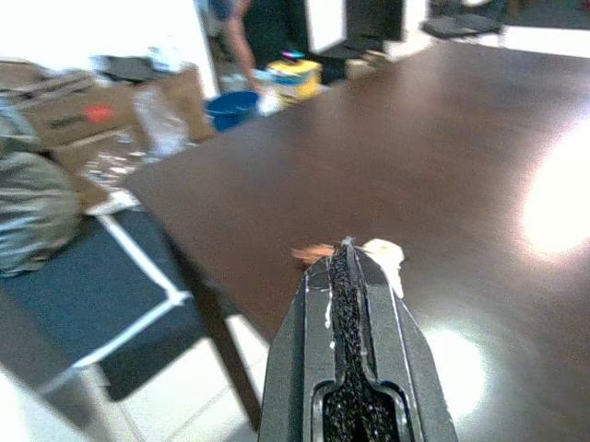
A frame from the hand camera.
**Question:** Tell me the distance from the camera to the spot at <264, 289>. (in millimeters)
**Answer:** Its depth is about 285 millimetres.

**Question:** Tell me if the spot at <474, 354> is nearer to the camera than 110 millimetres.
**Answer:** no

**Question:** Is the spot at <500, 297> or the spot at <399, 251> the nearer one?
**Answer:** Looks like the spot at <500, 297>.

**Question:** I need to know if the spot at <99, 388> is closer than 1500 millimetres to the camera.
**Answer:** yes

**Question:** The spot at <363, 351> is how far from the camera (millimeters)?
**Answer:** 70 millimetres from the camera.

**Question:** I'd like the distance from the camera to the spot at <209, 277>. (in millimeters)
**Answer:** Roughly 306 millimetres.

